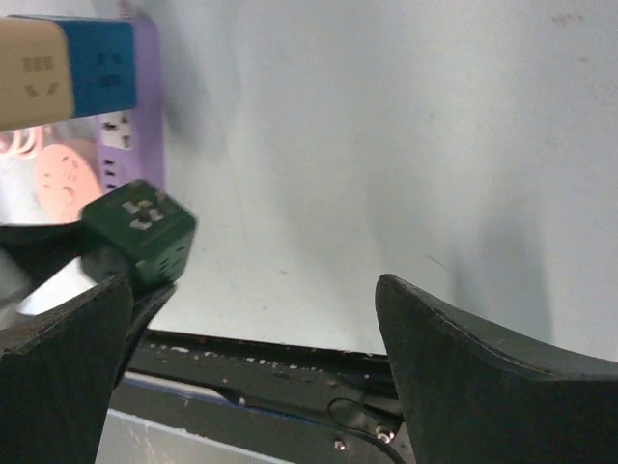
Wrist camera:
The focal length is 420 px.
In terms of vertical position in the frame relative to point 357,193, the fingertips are further down.
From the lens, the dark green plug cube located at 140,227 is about 24.9 cm away.
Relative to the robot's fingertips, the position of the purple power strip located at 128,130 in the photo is higher.
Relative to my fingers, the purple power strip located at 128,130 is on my left.
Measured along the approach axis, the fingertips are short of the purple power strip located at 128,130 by 19.4 cm.
